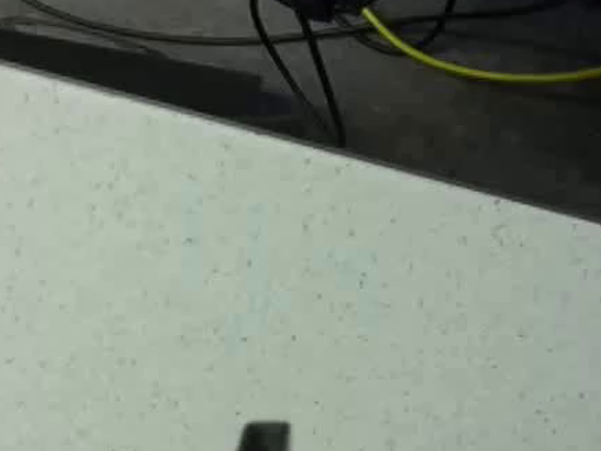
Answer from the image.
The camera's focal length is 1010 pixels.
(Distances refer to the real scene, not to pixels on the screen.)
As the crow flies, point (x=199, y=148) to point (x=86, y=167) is 5 centimetres.
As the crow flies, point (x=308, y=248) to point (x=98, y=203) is 9 centimetres.
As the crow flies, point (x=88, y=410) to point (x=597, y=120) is 92 centimetres.
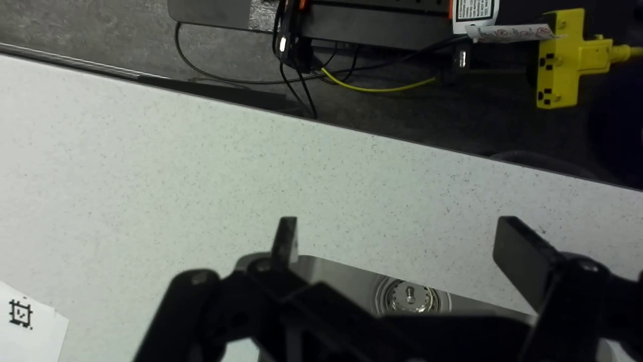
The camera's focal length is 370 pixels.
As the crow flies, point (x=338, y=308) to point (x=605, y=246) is 40 centimetres.
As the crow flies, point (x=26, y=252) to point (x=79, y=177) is 15 centimetres.
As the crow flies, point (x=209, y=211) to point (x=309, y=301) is 38 centimetres.
